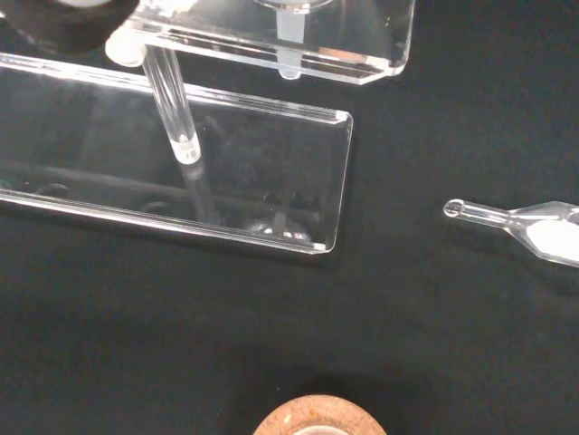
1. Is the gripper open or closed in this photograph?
This cannot be determined from the photograph
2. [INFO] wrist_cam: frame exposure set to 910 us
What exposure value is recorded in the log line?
910 us
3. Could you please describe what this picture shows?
The picture shows a dark surface with a clear tube above a transparent rectangular base, a clear narrow-necked item containing something white at the right, and a speckled brown ring-like object at the bottom edge.
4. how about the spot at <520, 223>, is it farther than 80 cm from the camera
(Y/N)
N
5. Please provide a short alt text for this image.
Clear laboratory-style items and a round, cork-coloured object rest on a black surface.
